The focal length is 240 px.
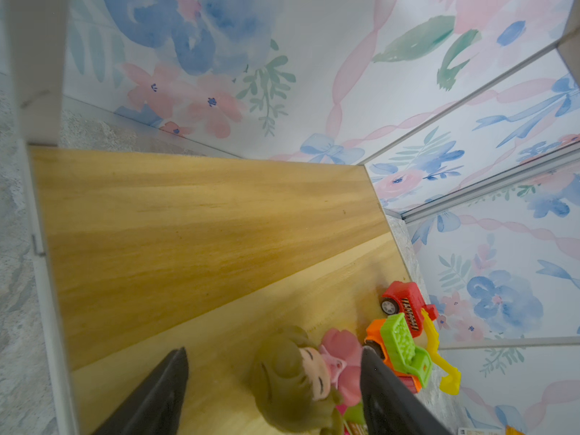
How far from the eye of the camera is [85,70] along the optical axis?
0.241 m

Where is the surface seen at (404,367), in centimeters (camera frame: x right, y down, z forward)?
(7.4, 9.2, 16.3)

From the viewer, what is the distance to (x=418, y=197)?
751 mm

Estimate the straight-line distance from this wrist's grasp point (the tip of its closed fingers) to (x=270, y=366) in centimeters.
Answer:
1.1

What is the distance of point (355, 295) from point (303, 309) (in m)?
0.062

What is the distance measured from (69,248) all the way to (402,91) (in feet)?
1.380

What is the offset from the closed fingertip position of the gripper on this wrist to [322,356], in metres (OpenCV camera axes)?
(0.023, 0.008, 0.021)

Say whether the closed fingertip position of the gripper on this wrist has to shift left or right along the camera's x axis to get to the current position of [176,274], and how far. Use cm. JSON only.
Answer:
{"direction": "left", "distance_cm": 4.4}

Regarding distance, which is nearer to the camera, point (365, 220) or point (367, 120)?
point (365, 220)

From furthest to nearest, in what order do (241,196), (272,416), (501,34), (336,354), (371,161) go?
(371,161)
(501,34)
(241,196)
(336,354)
(272,416)

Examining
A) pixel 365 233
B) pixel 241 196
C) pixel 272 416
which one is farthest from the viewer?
pixel 365 233

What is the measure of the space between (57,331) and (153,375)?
0.114 ft

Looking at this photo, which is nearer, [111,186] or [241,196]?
[111,186]

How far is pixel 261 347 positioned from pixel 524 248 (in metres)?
0.816

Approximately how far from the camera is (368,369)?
8.6cm

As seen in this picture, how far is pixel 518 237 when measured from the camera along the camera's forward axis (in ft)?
2.215

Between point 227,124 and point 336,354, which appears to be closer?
point 336,354

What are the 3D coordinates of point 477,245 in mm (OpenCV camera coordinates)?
(528, 75, 731)

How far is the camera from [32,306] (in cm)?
17.5

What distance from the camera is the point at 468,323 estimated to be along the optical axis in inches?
28.34

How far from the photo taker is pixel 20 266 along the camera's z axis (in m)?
0.178

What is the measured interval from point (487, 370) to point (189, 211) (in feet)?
2.897

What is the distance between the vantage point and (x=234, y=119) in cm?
34.5

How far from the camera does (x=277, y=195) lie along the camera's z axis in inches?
6.79

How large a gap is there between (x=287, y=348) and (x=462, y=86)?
45.1 centimetres

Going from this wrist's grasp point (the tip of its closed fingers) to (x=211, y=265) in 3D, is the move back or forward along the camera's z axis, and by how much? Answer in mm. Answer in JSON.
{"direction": "forward", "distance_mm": 27}

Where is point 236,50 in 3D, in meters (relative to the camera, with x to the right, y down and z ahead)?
(-0.059, -0.169, 0.263)
